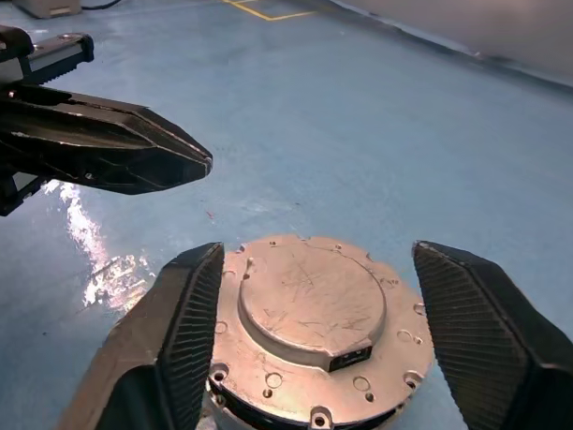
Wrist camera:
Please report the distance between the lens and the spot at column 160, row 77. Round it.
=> 40 centimetres
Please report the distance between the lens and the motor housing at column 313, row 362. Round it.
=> 12 centimetres
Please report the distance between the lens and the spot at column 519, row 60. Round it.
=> 45 centimetres
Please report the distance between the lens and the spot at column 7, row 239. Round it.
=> 21 centimetres
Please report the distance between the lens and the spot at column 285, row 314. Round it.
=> 13 centimetres
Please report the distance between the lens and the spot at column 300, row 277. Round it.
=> 14 centimetres
